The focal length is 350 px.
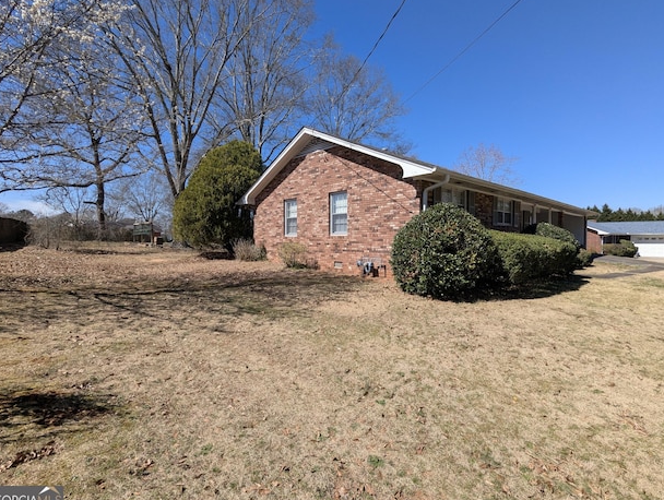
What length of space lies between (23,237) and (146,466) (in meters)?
23.4

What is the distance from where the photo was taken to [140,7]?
58.2 feet

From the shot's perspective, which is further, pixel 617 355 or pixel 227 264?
pixel 227 264

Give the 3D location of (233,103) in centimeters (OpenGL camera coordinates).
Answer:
(-698, 1038, -2444)

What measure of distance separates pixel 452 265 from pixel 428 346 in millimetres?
2927

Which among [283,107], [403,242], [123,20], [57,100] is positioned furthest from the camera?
[283,107]

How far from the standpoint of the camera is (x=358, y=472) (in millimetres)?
2404

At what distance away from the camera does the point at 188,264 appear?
13.4m

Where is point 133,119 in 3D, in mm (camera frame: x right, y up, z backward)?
(-5025, 3310, -8789)

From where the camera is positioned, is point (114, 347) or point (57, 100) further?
point (57, 100)

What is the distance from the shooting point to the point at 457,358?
447 cm

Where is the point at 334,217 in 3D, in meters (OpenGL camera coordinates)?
(0.10, 1.12, -12.07)

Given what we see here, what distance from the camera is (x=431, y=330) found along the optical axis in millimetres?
5591

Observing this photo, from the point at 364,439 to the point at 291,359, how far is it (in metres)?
1.71

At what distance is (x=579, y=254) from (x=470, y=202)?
222 inches

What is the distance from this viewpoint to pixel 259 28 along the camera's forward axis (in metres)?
22.4

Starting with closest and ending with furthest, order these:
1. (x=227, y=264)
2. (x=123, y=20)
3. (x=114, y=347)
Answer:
(x=114, y=347) → (x=227, y=264) → (x=123, y=20)

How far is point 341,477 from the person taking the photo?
2350 millimetres

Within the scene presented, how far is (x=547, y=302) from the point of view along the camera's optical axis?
7.83 metres

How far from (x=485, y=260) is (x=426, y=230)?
4.64ft

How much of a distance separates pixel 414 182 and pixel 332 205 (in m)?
3.37

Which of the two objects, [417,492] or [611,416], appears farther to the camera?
[611,416]

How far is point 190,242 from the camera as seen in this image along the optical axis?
15.8 metres
